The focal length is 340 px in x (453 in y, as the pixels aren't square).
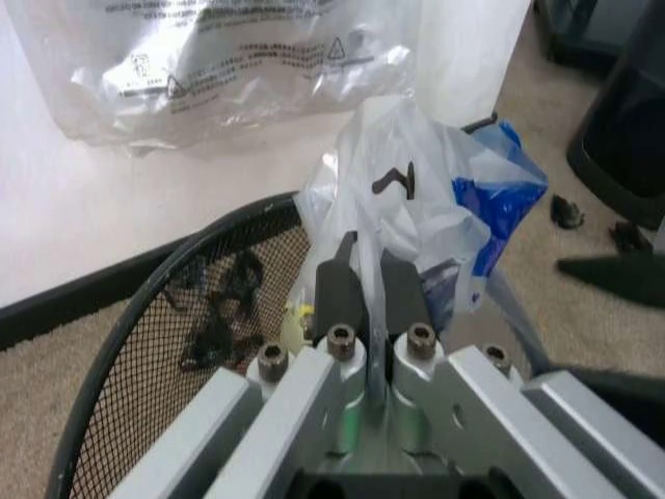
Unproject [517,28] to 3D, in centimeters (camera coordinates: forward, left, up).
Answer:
(57.9, -32.7, 28.9)

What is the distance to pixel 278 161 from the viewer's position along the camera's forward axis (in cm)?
47.2

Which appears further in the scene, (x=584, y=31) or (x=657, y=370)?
(x=584, y=31)

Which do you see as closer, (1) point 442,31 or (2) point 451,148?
(2) point 451,148

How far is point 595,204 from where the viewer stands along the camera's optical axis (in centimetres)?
62.9

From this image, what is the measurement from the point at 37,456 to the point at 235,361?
0.752 ft

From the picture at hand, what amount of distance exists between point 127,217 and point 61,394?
0.609ft

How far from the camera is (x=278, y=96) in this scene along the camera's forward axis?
34.3 centimetres

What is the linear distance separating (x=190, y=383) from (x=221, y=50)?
0.30 meters

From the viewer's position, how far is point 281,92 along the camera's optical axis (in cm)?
34.2

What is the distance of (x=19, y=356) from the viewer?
434mm

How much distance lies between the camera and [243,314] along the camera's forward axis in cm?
48.0

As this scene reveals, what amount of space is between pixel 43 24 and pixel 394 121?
10.98 inches

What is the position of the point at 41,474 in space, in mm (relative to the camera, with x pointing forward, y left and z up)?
(373, 325, -189)

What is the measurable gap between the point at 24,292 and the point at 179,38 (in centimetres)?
32.2

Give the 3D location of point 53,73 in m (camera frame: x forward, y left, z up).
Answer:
(0.274, 0.228, 0.109)

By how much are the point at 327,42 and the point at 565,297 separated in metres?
0.46

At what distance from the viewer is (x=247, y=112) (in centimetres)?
34.7

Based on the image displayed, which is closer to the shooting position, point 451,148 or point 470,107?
point 451,148

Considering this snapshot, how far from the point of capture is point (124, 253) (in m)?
0.44

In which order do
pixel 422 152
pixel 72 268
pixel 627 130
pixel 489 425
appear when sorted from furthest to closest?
1. pixel 627 130
2. pixel 72 268
3. pixel 422 152
4. pixel 489 425

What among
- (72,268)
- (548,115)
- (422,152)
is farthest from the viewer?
(548,115)

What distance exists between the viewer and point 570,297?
517mm
